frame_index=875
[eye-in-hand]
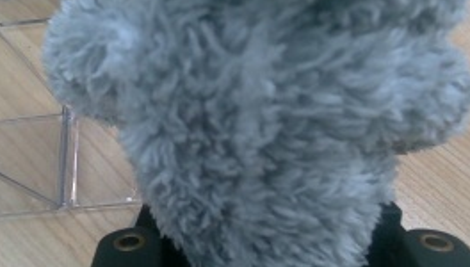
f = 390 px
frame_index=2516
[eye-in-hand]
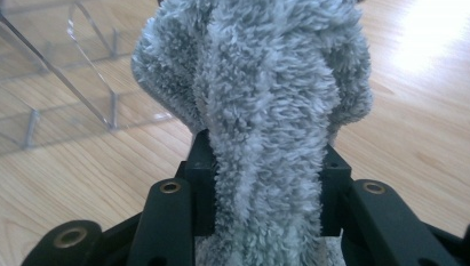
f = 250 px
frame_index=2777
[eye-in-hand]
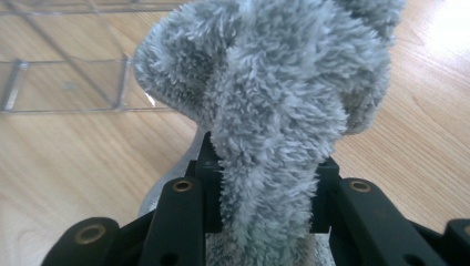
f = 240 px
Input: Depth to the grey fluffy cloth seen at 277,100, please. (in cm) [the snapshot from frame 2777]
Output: 6.5 centimetres
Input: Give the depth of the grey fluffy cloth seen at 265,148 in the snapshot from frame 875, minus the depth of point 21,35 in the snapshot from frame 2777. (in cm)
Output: -12.6 centimetres
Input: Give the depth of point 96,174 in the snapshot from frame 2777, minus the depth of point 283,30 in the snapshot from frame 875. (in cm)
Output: 8.6 centimetres
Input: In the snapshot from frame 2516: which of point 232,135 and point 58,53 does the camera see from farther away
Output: Point 58,53
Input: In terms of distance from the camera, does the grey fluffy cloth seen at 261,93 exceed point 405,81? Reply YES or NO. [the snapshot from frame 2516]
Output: NO
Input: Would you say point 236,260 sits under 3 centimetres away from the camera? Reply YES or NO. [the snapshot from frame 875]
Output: NO
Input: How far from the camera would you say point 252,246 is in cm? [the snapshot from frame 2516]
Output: 7.4 centimetres
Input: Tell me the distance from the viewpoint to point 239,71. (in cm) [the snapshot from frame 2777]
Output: 6.7 centimetres
